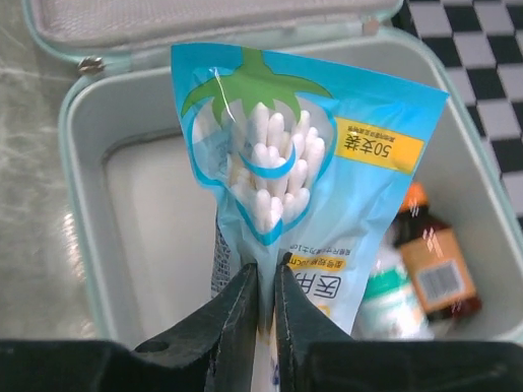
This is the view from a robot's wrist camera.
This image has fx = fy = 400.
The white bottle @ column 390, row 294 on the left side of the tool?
No

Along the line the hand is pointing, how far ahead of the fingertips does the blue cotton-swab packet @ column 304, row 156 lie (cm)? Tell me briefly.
Roughly 2.5 cm.

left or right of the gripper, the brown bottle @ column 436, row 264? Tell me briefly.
Going by the photo, right.

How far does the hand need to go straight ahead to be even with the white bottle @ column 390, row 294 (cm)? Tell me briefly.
5.1 cm from the fingertips.

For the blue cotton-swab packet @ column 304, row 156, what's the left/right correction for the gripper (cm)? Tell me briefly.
1.3 cm right.

